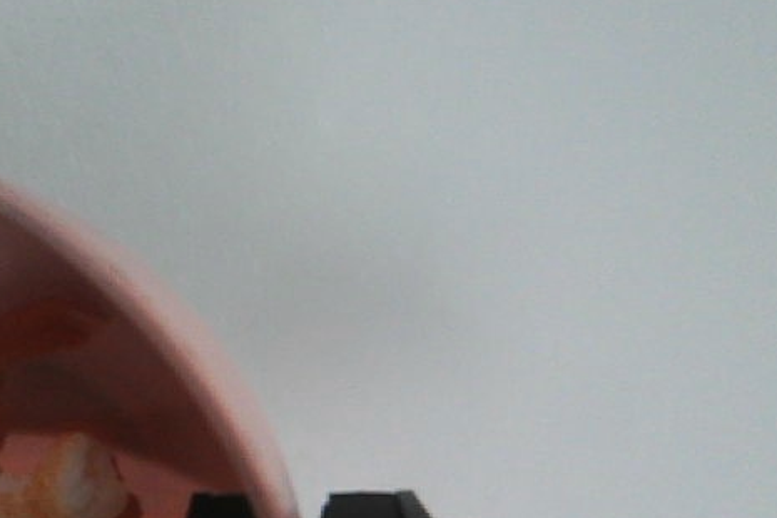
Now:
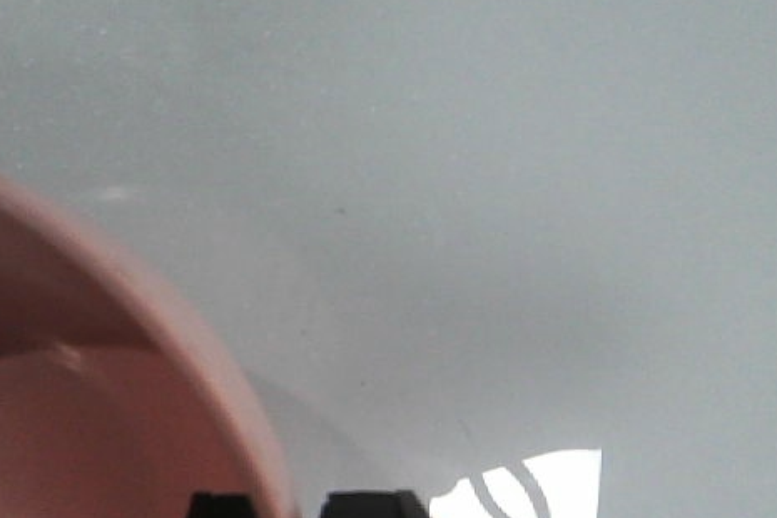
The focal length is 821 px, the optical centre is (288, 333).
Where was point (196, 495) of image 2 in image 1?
on the gripper
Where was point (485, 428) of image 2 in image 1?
out of view
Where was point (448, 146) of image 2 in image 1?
out of view
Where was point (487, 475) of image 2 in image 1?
out of view
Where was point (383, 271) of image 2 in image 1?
out of view
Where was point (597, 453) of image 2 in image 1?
out of view
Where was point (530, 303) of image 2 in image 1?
out of view
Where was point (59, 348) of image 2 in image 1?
out of view
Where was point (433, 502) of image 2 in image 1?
out of view
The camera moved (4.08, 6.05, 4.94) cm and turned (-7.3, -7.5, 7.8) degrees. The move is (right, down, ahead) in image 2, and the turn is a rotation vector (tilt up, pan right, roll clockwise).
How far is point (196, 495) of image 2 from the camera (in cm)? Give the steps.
In image 1: it moves with the camera, so can't triangulate
Depth ≈ 11.0 cm
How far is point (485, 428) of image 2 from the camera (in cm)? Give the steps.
In image 1: out of view, so can't triangulate
Depth ≈ 18.5 cm
